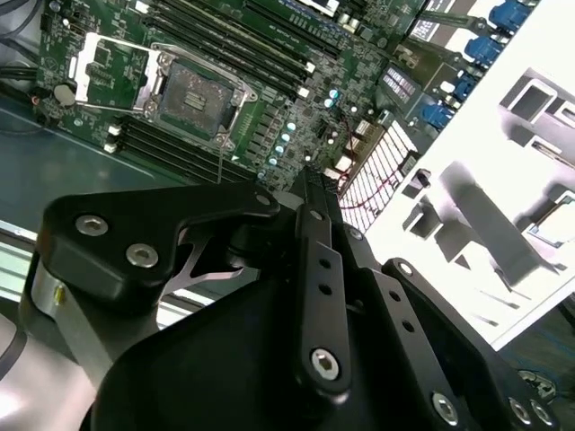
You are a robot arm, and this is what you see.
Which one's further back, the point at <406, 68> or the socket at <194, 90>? I'd go with the socket at <194, 90>.
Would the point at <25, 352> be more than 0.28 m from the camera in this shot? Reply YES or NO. YES
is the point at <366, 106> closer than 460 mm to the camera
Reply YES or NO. YES
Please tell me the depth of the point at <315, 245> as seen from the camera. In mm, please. Looks like 98 mm.
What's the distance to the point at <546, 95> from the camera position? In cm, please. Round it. 30 cm.
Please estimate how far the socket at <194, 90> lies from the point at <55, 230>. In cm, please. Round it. My estimate is 29 cm.
